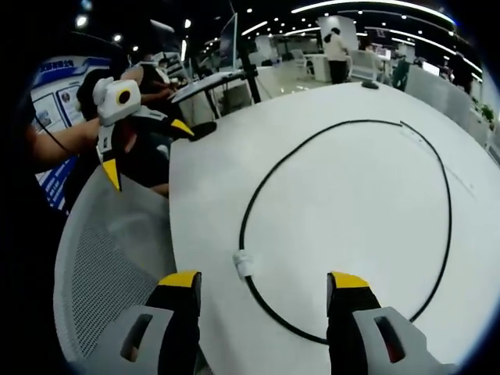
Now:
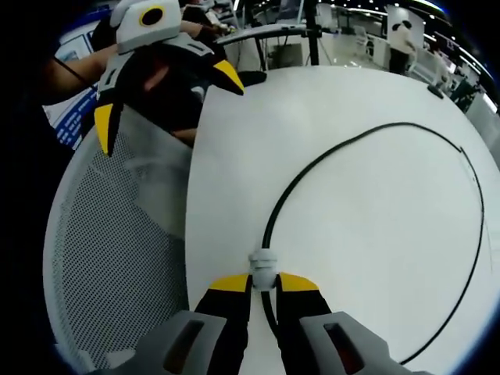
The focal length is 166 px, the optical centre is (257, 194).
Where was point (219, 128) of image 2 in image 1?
[185, 177]
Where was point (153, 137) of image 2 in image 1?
[134, 195]
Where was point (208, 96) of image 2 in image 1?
[172, 151]
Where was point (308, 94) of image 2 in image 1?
[251, 131]
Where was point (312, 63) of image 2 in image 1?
[255, 101]
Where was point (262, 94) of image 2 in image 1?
[217, 139]
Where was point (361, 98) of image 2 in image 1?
[297, 119]
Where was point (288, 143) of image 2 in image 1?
[240, 174]
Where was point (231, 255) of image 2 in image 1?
[213, 268]
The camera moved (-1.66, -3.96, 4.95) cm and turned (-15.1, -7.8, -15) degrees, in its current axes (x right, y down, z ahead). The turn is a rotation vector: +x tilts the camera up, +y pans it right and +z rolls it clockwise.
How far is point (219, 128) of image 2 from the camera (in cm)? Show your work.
Match in image 1: (185, 177)
Lens distortion: too large to triangulate
Estimated depth ≈ 28.8 cm
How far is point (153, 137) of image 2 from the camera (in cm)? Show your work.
Match in image 1: (134, 195)
Lens distortion: too large to triangulate
Estimated depth ≈ 23.6 cm
